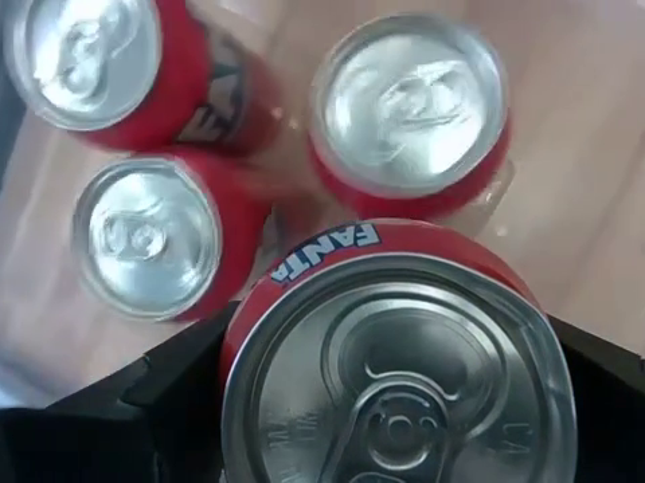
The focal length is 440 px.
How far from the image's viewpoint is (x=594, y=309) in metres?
0.23

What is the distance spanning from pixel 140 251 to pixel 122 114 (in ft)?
0.15

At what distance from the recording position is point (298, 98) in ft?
0.84

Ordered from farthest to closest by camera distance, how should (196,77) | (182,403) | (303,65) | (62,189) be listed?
1. (62,189)
2. (303,65)
3. (196,77)
4. (182,403)

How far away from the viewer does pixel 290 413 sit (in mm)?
73

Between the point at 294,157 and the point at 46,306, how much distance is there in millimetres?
203

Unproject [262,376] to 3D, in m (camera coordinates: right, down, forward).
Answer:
(-0.010, 0.023, 0.073)

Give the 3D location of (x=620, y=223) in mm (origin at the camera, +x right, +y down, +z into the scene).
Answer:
(162, -10, 229)

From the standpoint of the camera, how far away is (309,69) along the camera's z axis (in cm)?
25.2

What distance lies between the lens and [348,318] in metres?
0.07

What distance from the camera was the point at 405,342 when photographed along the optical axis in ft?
0.23

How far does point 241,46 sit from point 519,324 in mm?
243

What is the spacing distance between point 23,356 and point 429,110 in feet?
1.07

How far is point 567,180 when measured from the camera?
0.23 meters

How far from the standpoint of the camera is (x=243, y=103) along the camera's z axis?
206 mm

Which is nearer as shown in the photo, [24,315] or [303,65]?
[303,65]

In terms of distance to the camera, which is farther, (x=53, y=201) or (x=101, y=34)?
(x=53, y=201)

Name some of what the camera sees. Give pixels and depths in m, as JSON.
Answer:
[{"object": "red Fanta can", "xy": [397, 362], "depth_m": 0.071}]
